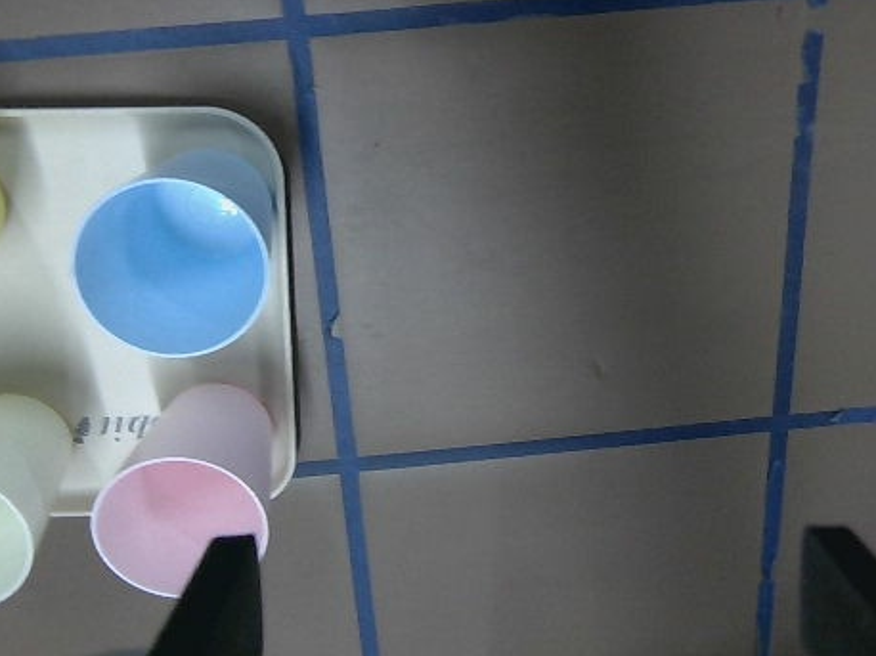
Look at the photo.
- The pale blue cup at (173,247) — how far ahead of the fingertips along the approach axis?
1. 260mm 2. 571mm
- 1
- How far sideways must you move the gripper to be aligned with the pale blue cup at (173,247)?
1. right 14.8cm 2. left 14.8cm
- 2
